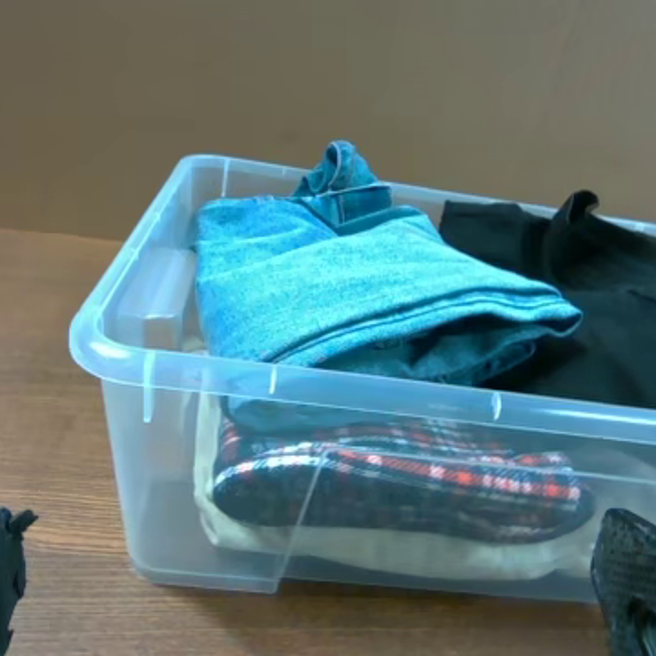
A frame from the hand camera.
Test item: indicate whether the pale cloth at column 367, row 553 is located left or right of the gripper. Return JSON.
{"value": "right"}
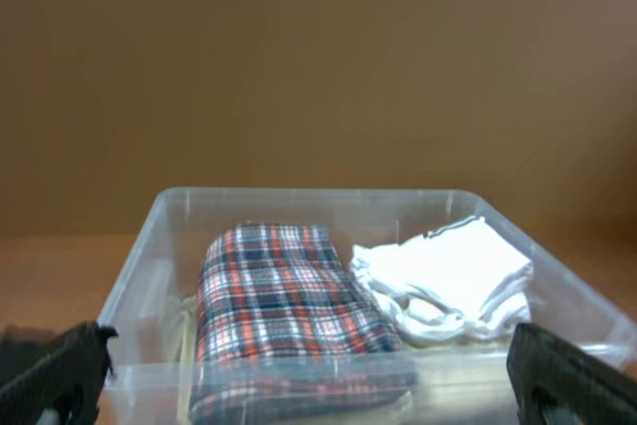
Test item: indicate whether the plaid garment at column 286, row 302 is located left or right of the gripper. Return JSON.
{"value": "left"}
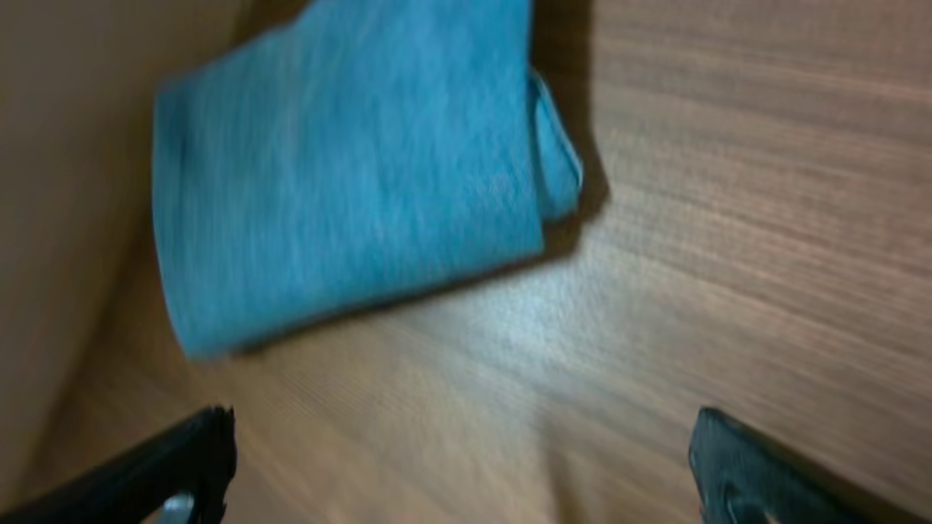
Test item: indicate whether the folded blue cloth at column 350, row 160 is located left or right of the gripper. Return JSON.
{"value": "left"}
